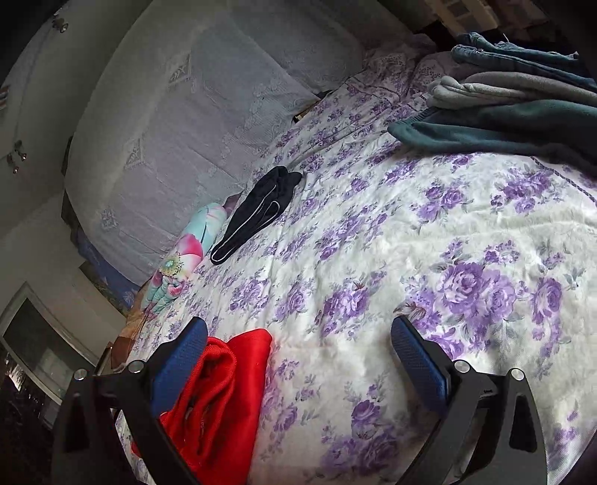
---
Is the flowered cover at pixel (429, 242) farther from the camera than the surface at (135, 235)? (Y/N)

N

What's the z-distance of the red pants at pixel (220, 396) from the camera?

14.1 centimeters

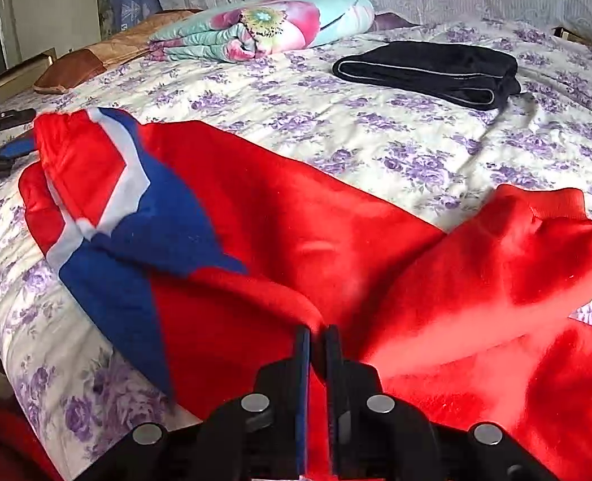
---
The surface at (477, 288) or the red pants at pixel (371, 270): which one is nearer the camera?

the surface at (477, 288)

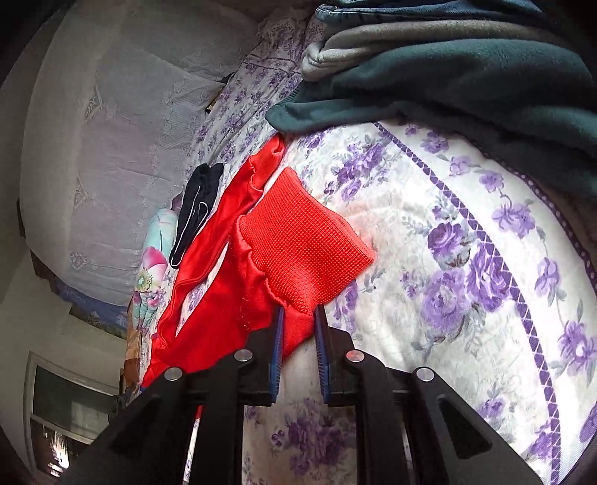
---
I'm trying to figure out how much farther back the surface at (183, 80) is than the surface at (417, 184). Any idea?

40.4 centimeters

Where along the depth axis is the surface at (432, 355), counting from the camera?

6.6 centimeters

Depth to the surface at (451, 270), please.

7.2 centimeters

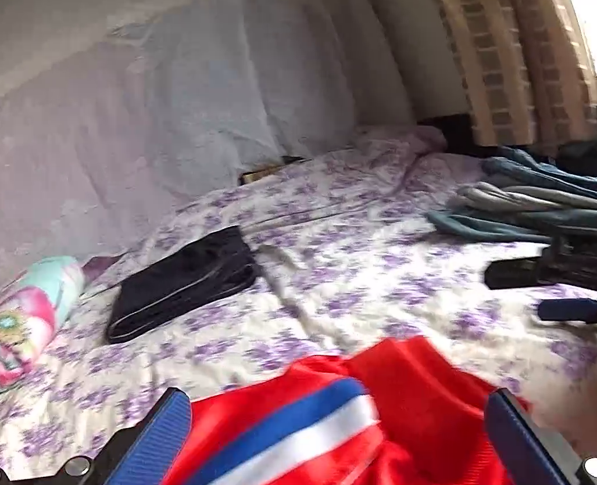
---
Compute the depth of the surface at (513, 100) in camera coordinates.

60.8 centimeters

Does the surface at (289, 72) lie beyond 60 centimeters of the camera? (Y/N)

Y

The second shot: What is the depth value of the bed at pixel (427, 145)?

31.2 centimeters

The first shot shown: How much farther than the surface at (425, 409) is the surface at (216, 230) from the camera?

77.8 centimeters

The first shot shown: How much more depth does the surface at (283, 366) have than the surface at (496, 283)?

8.0 centimeters

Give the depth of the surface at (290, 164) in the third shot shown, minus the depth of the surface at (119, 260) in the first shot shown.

-89.0 centimeters

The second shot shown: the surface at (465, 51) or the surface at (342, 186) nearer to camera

the surface at (342, 186)

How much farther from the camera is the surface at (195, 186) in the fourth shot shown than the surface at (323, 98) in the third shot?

64.8 centimeters

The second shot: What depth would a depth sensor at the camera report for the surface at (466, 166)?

28.5 centimeters

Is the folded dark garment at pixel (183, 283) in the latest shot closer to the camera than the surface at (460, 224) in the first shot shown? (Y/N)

N

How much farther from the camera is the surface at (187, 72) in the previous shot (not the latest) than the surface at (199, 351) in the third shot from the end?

33.7 centimeters

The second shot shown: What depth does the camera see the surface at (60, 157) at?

26.8 centimeters

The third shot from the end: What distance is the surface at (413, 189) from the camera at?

25.9 centimeters

